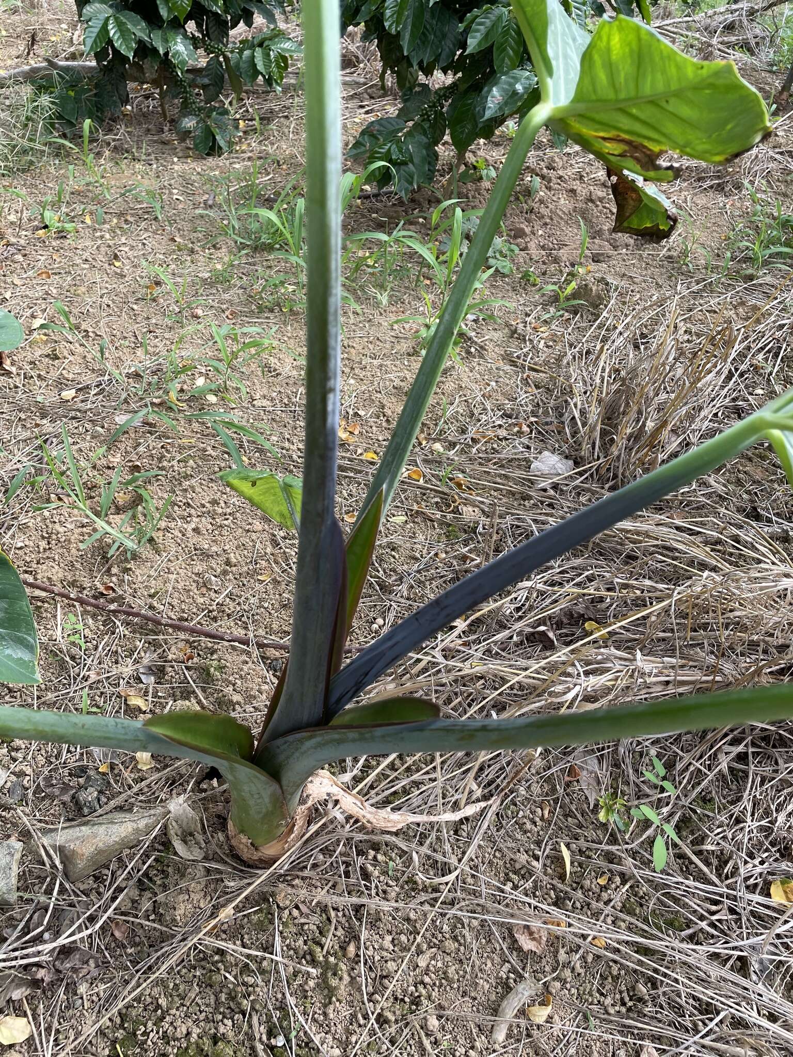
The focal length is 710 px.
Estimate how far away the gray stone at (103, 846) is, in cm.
91.6
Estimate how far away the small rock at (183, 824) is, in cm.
94.9
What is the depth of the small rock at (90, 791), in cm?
98.7
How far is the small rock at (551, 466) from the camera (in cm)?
150.7
